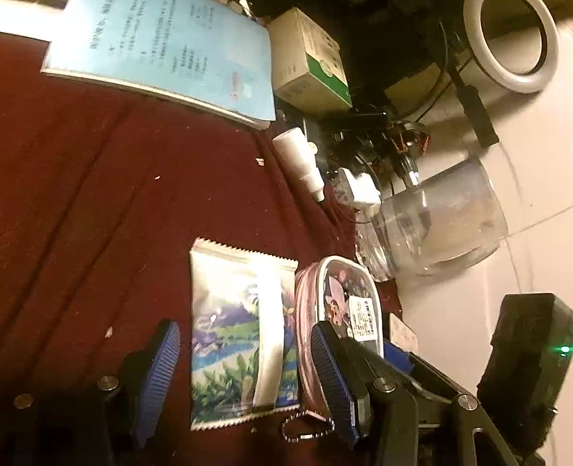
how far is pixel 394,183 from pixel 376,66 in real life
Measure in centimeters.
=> 15 centimeters.
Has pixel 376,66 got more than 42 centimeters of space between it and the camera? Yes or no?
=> No.
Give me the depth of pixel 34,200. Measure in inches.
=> 4 inches.
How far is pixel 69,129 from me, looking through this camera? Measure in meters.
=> 0.12 meters.
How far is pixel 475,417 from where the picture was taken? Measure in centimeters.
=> 6 centimeters.
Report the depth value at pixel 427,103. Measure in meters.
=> 0.35 meters.
